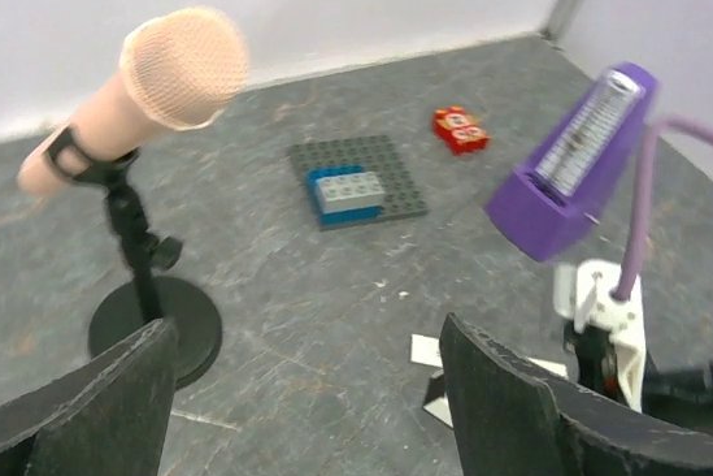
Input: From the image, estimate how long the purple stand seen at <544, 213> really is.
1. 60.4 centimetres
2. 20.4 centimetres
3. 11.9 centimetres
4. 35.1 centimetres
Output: 2
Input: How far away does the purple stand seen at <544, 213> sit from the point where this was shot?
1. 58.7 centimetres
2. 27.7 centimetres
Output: 1
